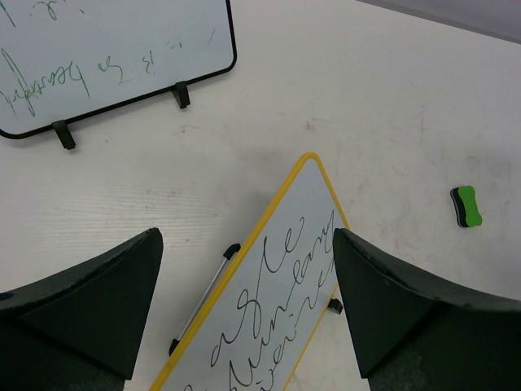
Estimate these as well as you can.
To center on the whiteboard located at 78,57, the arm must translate left.
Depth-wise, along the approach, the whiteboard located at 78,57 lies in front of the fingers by 0.247 m.
